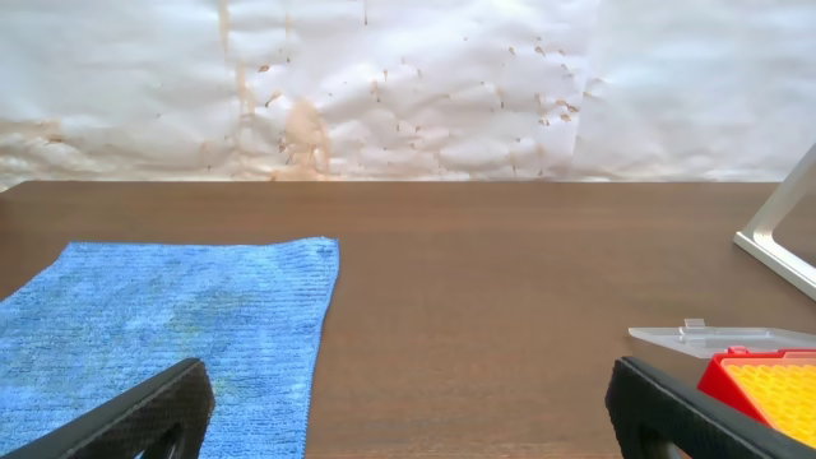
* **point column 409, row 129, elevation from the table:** 7.6 cm.
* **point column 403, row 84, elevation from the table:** 13.7 cm.
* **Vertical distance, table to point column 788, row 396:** 5.7 cm.
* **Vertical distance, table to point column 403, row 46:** 18.5 cm.
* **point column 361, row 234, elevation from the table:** 0.0 cm.
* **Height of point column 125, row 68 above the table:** 15.8 cm.
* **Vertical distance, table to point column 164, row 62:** 16.6 cm.
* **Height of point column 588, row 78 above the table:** 14.8 cm.
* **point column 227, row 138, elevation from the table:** 6.2 cm.
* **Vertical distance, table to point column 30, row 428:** 0.0 cm.
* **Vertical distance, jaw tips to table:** 16.9 cm.
